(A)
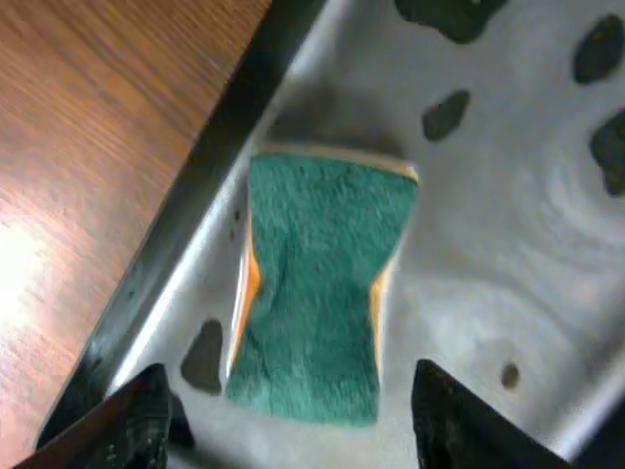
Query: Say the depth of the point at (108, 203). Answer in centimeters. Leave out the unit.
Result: 17.2
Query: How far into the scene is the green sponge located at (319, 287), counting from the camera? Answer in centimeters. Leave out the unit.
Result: 14.2
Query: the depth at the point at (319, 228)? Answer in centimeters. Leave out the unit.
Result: 13.9
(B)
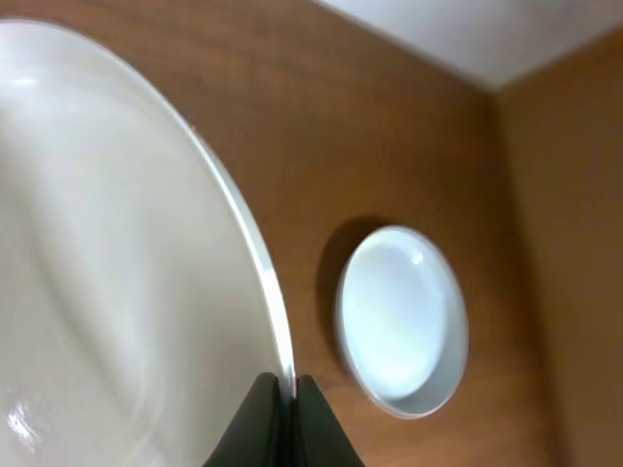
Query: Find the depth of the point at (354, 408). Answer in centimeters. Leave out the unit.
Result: 40.1
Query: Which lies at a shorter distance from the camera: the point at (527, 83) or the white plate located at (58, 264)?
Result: white plate located at (58, 264)
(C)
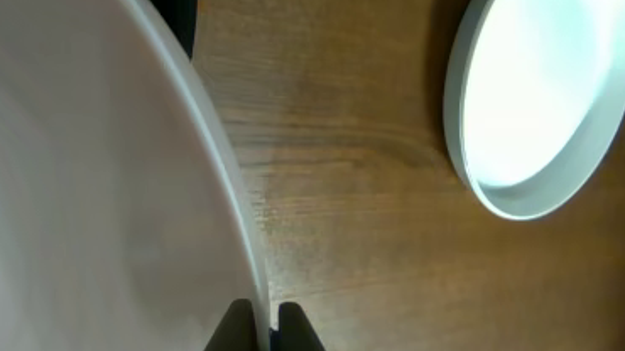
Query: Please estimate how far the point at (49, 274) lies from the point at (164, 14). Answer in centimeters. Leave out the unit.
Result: 10.9
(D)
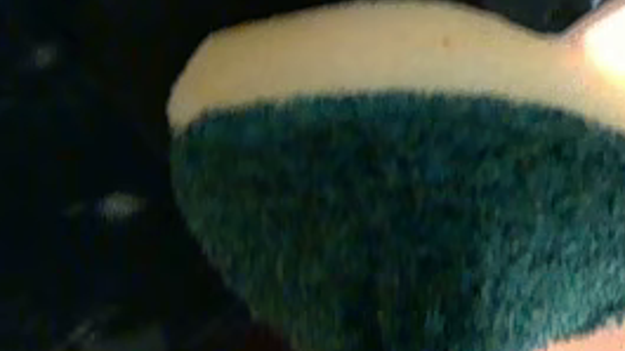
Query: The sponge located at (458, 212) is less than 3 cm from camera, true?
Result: No.
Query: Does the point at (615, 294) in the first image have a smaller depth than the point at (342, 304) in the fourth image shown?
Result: No.
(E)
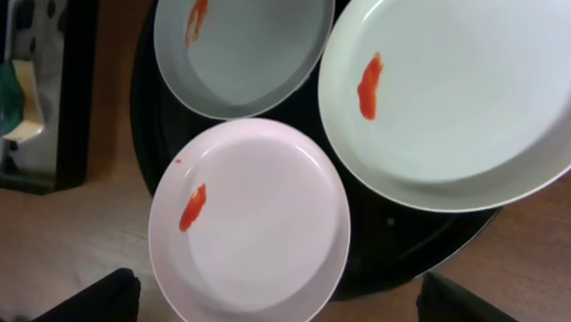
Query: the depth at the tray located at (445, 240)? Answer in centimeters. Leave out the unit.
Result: 26.7
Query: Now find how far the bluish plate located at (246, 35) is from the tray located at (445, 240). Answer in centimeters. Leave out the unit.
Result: 25.0
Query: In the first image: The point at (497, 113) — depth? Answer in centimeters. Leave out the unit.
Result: 15.9
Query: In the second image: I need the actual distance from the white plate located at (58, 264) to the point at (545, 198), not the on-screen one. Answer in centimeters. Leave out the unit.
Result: 69.5
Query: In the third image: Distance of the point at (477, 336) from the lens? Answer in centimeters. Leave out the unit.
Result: 43.1
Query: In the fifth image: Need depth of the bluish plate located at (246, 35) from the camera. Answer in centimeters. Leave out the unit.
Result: 34.5
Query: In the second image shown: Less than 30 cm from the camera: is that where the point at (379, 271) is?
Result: No.
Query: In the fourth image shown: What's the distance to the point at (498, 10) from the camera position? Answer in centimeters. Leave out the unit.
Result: 11.8
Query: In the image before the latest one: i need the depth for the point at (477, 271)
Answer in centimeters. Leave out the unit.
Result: 7.5
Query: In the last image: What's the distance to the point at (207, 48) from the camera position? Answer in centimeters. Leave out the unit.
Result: 36.2
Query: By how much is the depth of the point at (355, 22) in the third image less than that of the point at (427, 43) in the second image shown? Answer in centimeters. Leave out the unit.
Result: 35.2
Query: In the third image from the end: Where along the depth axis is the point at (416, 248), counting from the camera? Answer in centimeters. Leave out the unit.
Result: 35.5
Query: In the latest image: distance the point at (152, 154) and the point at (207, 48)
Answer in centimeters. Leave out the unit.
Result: 12.5
